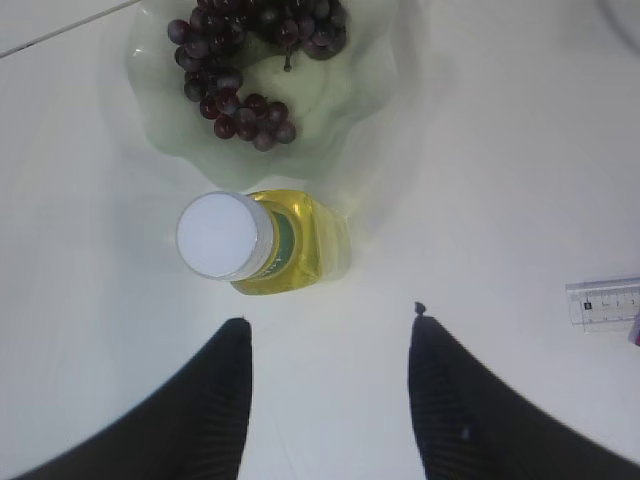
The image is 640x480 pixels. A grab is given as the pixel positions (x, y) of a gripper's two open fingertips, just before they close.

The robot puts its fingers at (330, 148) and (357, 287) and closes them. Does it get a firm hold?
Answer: No

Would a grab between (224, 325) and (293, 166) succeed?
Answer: Yes

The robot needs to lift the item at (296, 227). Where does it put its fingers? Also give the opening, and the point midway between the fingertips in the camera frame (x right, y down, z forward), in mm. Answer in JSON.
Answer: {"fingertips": [[239, 300], [256, 177]], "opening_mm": 62, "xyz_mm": [-36, 7, 246]}

